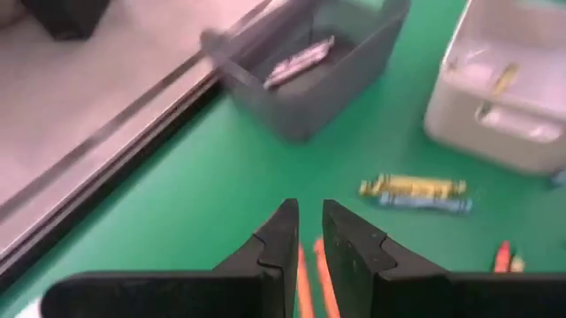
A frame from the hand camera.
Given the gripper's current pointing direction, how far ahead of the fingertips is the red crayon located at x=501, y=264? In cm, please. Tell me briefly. Something like 8.7 cm.
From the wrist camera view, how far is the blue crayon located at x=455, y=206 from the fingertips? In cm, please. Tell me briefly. About 20.0 cm.
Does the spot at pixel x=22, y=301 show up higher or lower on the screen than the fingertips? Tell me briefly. The spot at pixel x=22, y=301 is lower in the image.
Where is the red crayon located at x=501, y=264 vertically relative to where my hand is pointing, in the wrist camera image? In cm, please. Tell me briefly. Looks like 9.8 cm down.
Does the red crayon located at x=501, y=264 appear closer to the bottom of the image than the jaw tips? Yes.
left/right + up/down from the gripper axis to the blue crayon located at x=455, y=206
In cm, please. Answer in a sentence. Move the gripper 13.9 cm right and 6.8 cm down.
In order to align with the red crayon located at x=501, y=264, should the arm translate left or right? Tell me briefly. Confirmed: right.
